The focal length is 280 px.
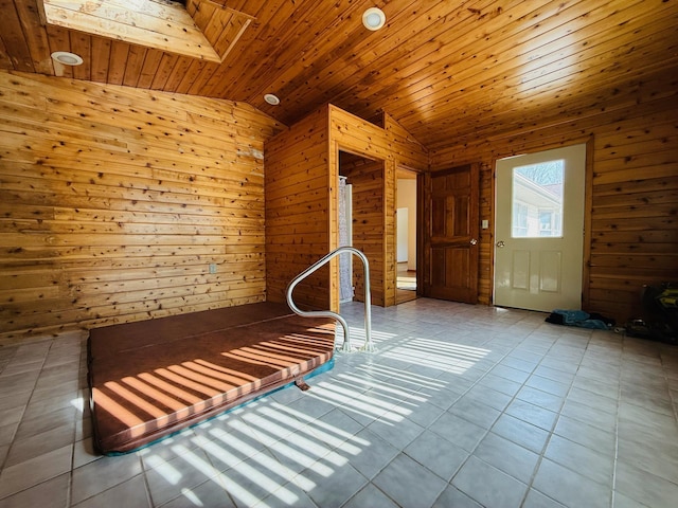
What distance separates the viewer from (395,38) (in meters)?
2.83

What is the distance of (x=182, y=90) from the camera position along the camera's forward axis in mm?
3582

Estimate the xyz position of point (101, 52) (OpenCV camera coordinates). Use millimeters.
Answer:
(-2319, -1968, 2730)

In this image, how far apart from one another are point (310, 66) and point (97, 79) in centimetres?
236

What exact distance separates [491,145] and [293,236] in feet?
10.6

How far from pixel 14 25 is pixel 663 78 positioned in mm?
6001

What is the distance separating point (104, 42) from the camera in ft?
8.61

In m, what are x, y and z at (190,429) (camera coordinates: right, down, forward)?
(-0.81, 0.95, 1.52)

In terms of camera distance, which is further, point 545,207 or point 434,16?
point 545,207

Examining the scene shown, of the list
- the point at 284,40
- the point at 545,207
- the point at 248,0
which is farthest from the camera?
the point at 545,207

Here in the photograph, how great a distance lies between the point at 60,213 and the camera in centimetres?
296

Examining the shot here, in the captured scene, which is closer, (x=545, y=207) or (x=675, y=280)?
(x=675, y=280)

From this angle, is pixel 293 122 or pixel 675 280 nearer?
pixel 675 280

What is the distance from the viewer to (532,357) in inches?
93.1

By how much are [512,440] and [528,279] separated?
317 centimetres

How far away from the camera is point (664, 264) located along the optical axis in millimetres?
2986

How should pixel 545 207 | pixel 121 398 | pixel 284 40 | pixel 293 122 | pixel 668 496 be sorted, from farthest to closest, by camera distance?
pixel 293 122 > pixel 545 207 > pixel 284 40 > pixel 121 398 > pixel 668 496

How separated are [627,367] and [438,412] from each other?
1730mm

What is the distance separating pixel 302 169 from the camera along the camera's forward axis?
148 inches

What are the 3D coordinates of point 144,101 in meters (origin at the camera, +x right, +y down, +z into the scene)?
(-2.36, -1.86, 3.40)

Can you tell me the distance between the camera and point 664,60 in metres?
2.68

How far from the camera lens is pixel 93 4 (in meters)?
2.45

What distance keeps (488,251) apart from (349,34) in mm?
3414
